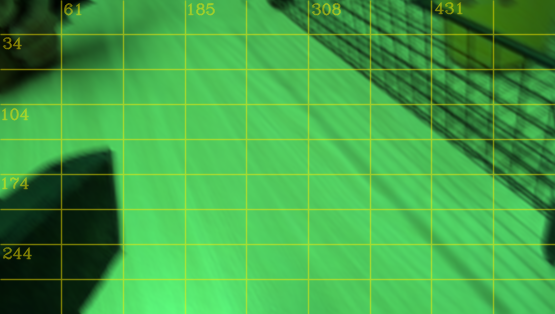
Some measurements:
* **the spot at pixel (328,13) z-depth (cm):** 35
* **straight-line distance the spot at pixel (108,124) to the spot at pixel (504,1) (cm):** 27
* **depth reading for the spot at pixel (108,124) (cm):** 33
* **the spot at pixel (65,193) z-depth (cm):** 7
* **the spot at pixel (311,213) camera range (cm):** 22
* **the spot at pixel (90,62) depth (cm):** 41
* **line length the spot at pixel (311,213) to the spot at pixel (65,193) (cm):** 16
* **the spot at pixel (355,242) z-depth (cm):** 20
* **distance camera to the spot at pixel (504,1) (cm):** 21
